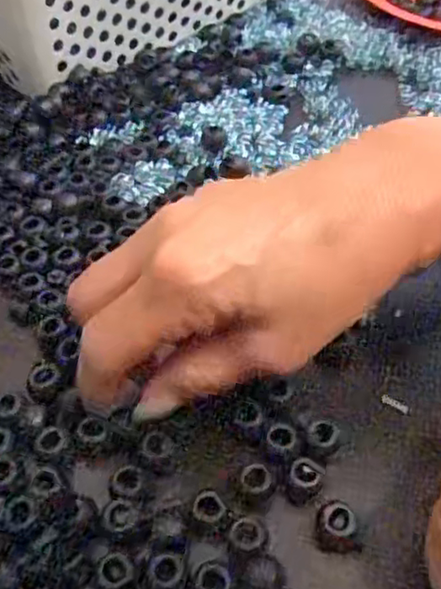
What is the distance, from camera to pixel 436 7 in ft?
1.476

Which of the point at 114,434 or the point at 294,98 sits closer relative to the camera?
the point at 114,434

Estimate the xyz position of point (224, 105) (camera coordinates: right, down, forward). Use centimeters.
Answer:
(0.2, -12.1, 39.6)

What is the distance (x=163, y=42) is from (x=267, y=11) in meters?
0.092

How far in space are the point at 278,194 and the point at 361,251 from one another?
3.5 cm

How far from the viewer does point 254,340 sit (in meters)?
0.209

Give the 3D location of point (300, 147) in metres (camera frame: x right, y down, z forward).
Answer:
(0.048, -0.087, 0.367)

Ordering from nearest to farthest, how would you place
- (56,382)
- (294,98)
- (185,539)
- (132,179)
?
1. (185,539)
2. (56,382)
3. (132,179)
4. (294,98)

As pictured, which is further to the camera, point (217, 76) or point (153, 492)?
point (217, 76)

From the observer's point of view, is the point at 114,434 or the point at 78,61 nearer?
the point at 114,434

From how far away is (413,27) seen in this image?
0.427 m

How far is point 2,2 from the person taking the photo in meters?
0.354

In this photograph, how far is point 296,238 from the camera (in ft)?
0.658

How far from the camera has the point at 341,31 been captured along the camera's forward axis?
17.05 inches

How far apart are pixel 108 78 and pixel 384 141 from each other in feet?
0.826

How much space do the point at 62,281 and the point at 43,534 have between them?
0.390 ft

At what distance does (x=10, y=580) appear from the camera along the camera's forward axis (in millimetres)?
223

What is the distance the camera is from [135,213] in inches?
13.22

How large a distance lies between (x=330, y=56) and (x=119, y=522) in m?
0.330

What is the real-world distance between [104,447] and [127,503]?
24mm

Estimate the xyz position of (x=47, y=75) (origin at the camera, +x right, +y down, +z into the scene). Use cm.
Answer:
(-11.2, -14.1, 39.7)

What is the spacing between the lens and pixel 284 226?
20.2 centimetres

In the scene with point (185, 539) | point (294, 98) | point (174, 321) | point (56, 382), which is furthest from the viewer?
point (294, 98)
